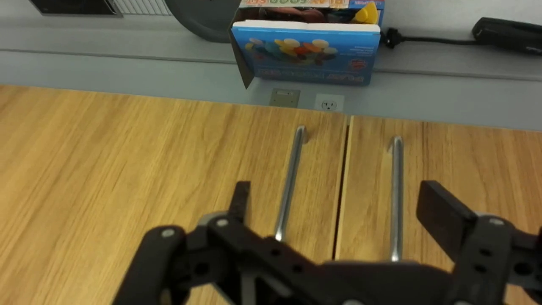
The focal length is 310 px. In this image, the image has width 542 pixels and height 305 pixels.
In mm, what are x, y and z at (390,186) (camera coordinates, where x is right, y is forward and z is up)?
(98, 256, -28)

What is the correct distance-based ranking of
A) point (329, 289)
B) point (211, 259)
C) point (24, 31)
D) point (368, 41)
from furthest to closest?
point (24, 31)
point (368, 41)
point (211, 259)
point (329, 289)

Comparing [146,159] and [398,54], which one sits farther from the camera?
[398,54]

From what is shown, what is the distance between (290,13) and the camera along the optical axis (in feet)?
1.934

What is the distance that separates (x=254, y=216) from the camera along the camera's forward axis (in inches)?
10.20

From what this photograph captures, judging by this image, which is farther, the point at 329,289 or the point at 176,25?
the point at 176,25

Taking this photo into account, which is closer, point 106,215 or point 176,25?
point 106,215

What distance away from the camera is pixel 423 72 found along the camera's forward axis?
2.395 ft

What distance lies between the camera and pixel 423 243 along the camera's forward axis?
23.1 cm

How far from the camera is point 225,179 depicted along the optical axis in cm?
28.0

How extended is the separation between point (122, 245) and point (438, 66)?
2.456 feet

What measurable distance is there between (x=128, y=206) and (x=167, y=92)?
59.6 cm

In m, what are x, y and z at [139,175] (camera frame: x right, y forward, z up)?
(-0.124, 0.292, -0.021)

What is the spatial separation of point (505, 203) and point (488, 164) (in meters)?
0.033

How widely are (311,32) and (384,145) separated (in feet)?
1.183

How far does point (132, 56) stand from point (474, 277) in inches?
38.54

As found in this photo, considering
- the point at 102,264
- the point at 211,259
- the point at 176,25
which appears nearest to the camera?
the point at 211,259

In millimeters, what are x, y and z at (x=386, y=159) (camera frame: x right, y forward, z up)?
(99, 268, -6)

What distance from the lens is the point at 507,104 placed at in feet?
2.197

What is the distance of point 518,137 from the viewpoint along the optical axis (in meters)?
0.258

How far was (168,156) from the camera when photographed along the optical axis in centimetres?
29.9

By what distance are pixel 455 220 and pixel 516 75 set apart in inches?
29.75

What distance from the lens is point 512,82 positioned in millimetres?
694
